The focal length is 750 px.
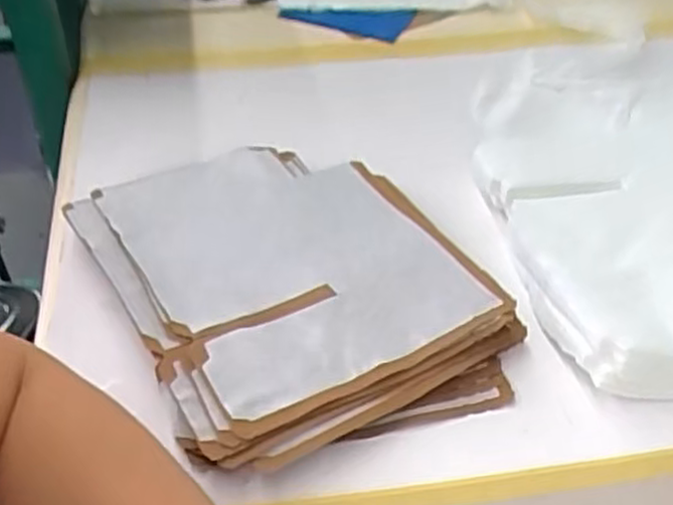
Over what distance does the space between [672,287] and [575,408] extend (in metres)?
0.113

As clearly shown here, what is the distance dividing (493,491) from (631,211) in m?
0.244

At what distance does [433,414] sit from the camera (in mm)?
434

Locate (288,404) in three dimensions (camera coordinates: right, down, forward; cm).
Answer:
(-2.6, 8.1, 40.1)

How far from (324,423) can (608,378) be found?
0.543 ft

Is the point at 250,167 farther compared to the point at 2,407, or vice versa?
the point at 250,167

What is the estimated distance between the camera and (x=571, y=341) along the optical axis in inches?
17.64

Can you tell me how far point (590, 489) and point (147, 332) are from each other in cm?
26.1

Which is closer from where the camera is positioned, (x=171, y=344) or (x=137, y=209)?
(x=171, y=344)

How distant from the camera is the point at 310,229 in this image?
520 mm

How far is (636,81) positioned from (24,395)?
587mm

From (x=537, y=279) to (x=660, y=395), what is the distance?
10.2 centimetres

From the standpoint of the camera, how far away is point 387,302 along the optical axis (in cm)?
46.2

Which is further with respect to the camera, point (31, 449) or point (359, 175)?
point (359, 175)

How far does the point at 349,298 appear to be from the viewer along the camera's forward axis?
46.6cm

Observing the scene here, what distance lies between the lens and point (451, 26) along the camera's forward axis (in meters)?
0.831

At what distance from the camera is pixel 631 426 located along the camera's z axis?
0.432 m

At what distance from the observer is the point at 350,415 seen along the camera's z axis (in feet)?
1.361

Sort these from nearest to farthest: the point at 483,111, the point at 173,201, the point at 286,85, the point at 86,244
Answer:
the point at 86,244 < the point at 173,201 < the point at 483,111 < the point at 286,85

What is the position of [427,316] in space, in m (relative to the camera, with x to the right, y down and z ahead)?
(0.054, 0.038, 0.449)

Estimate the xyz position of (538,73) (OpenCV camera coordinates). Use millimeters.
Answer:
(193, -170, 710)

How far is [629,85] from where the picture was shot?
680 millimetres

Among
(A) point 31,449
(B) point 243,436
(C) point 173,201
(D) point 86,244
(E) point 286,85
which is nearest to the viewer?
(A) point 31,449
